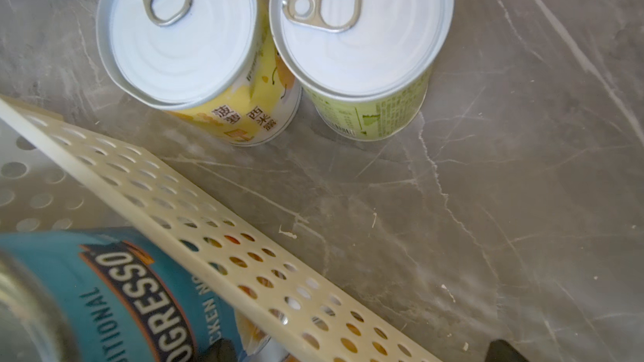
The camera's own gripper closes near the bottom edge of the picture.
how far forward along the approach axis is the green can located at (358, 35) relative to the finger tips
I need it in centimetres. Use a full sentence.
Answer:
For the fingertips to be even with the green can located at (358, 35), the arm must advance 6.3 centimeters.
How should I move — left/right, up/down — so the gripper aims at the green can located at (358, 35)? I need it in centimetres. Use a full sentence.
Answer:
The lateral and vertical move bringing the gripper in line with the green can located at (358, 35) is 0.0 centimeters right and 9.8 centimeters up.
